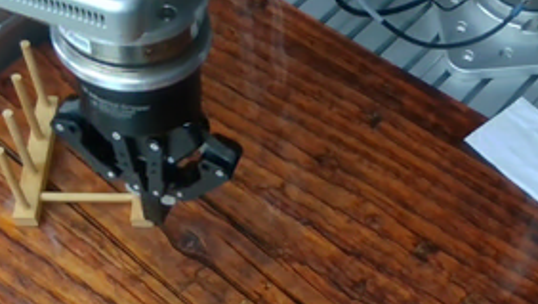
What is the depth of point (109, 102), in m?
0.508
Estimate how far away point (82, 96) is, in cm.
52.6
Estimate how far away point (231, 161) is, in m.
0.576
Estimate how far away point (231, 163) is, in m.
0.574
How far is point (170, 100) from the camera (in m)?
0.514
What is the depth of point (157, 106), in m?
0.512
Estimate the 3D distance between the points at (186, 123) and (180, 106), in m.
0.018
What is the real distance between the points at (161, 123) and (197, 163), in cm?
8.3
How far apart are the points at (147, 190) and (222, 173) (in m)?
0.078
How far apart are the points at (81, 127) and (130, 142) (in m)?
0.039
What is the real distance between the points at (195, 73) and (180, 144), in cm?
5.7
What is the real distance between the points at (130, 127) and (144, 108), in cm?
1.9
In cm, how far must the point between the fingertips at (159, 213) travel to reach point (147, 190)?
3.6
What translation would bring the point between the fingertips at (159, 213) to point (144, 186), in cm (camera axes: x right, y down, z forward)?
-0.1, -1.6, -4.5
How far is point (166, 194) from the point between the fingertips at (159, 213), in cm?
4.8
